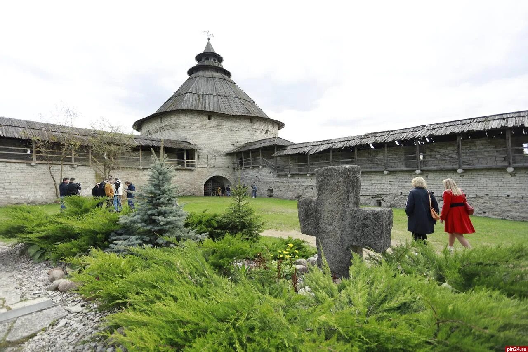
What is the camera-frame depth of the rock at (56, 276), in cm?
326.6
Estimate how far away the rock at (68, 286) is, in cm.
293.8
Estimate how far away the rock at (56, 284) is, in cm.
302.0
